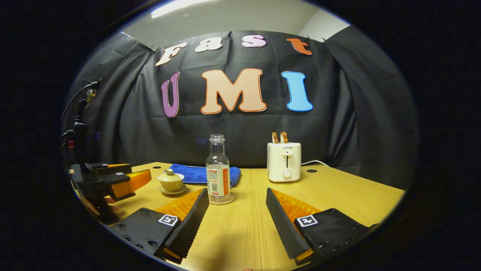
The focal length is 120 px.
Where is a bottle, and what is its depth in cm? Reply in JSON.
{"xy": [218, 169], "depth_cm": 29.0}
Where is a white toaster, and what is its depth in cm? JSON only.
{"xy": [284, 161], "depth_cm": 42.3}
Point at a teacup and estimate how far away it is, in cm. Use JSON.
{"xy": [171, 181], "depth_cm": 29.3}
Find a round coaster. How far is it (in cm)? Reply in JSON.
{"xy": [230, 199], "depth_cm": 31.4}
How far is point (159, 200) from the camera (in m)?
0.25
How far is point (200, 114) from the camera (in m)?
0.68
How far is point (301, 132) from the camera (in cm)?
63.3
